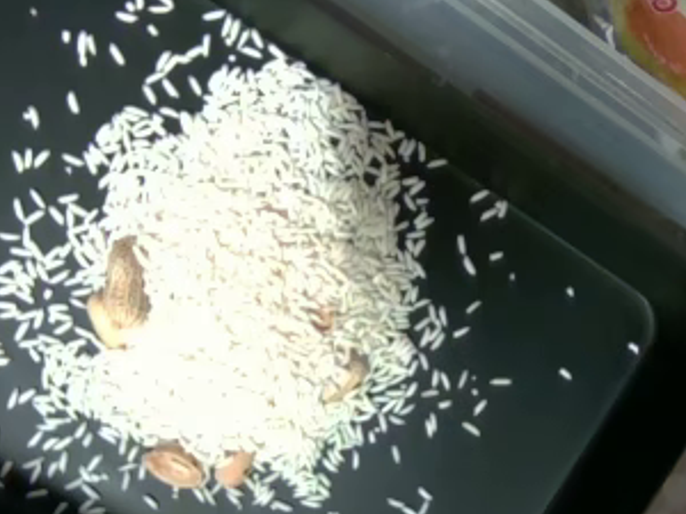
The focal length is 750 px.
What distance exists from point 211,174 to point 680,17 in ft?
0.52

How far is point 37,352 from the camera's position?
251mm

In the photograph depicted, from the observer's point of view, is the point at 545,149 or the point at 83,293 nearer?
the point at 545,149

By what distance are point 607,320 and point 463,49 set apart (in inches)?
4.58

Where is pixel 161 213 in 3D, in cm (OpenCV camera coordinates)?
(-5.6, -1.3, 24.9)

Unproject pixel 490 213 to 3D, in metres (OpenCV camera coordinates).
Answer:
(0.050, -0.015, 0.250)

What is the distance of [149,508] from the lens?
253mm

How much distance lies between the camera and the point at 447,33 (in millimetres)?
184

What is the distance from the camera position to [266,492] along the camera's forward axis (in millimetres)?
252

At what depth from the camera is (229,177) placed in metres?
0.25

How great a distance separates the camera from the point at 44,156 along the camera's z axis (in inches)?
9.83

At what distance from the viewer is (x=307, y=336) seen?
248 millimetres

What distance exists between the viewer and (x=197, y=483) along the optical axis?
251 mm

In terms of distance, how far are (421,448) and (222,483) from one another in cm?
6.7

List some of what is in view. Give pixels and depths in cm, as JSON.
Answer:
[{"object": "green-and-orange wrapper", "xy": [677, 30], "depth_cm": 23.2}]

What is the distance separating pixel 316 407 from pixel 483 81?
118 millimetres
